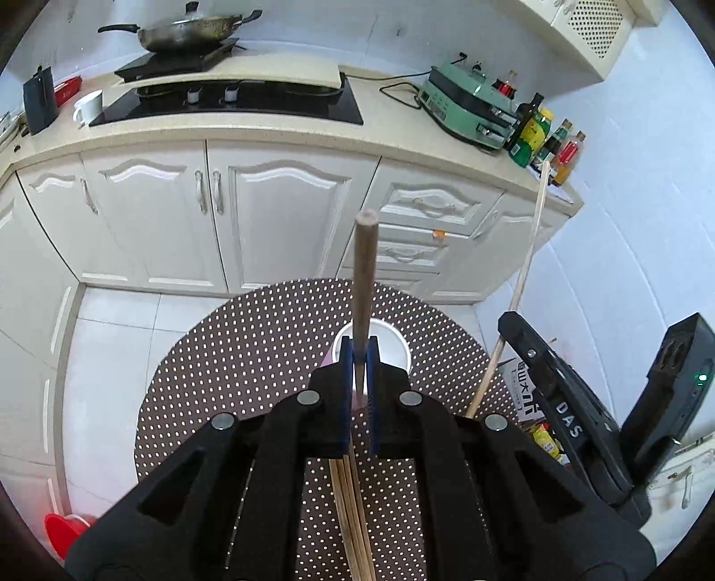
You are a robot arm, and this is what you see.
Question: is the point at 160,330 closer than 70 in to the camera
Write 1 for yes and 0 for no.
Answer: 1

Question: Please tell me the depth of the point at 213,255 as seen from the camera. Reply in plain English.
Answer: The point at 213,255 lies at roughly 31.2 in from the camera.

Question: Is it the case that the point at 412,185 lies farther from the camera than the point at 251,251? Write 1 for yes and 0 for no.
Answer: 0

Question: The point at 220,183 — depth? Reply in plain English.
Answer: Seen from the camera, the point at 220,183 lies at a depth of 22.7 in.

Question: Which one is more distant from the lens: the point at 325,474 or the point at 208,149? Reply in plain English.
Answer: Of the point at 325,474 and the point at 208,149, the one with the larger depth is the point at 208,149.

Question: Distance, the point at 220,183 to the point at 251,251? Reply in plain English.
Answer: Taking depth into account, the point at 220,183 and the point at 251,251 are 10.8 in apart.

